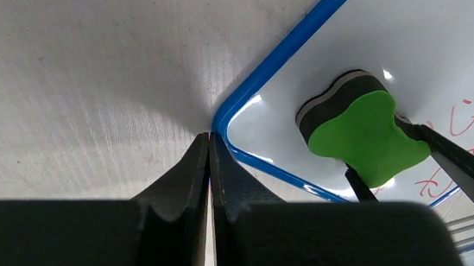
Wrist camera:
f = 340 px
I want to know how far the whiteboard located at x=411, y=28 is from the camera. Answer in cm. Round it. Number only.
14
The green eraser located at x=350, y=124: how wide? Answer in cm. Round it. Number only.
4
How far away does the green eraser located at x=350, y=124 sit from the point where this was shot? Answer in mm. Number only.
146
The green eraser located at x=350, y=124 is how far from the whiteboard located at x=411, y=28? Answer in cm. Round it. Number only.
5
